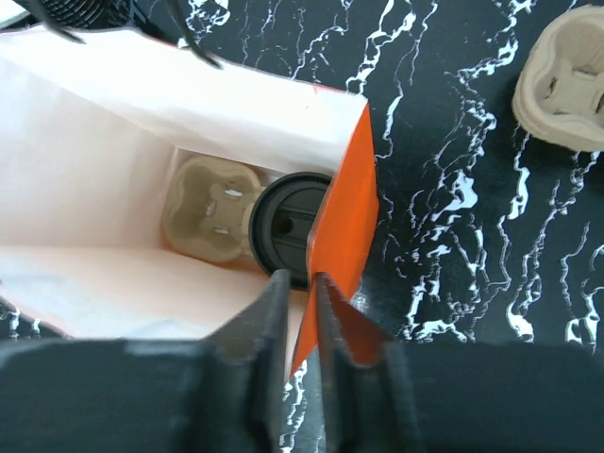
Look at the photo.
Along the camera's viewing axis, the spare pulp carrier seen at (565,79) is thirty-four centimetres out.
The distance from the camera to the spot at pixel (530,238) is thirty-six centimetres.
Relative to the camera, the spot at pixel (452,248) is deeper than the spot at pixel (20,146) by fifteen centimetres.
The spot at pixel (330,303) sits eleven centimetres from the camera.
